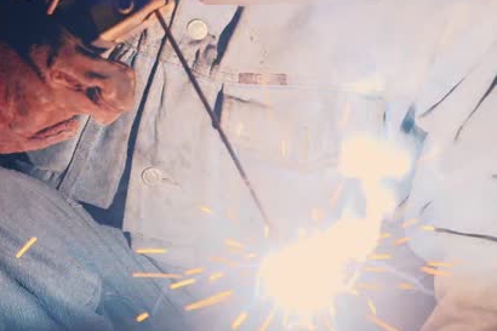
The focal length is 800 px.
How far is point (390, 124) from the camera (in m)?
0.79
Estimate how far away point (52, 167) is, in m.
0.83
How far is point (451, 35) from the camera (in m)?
0.73
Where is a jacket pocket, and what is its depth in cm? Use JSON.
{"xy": [296, 144], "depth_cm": 79.0}
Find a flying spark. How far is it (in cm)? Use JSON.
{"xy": [155, 275], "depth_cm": 85.5}
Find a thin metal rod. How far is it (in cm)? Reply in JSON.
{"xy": [213, 118], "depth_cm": 68.3}
